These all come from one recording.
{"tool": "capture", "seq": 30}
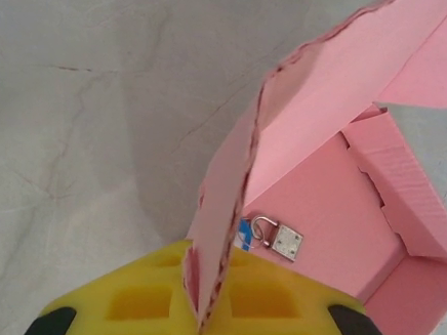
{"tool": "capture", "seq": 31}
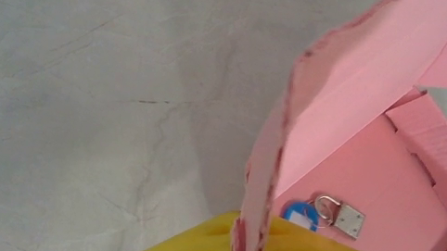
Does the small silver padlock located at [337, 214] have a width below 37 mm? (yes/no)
yes
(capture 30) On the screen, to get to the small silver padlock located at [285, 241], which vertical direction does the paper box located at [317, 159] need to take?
down
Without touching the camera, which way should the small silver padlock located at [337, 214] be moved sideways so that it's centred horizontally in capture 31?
left
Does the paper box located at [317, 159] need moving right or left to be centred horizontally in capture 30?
left
